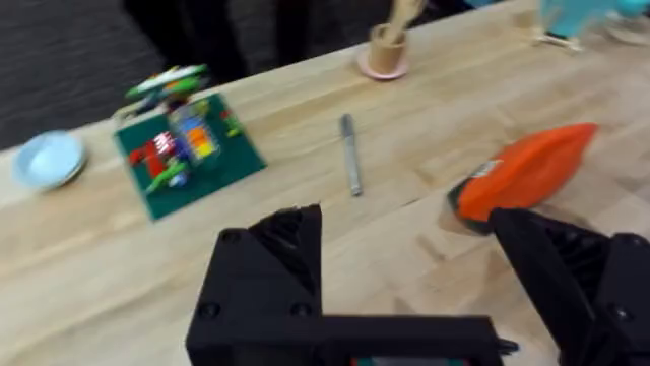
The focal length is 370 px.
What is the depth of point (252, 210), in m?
0.482
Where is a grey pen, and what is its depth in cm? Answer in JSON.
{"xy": [346, 120], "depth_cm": 56.2}
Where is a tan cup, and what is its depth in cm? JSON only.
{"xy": [387, 52], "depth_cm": 58.8}
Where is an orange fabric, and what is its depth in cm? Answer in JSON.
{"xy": [535, 164], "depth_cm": 44.6}
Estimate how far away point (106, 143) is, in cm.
51.9
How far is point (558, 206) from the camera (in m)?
0.523
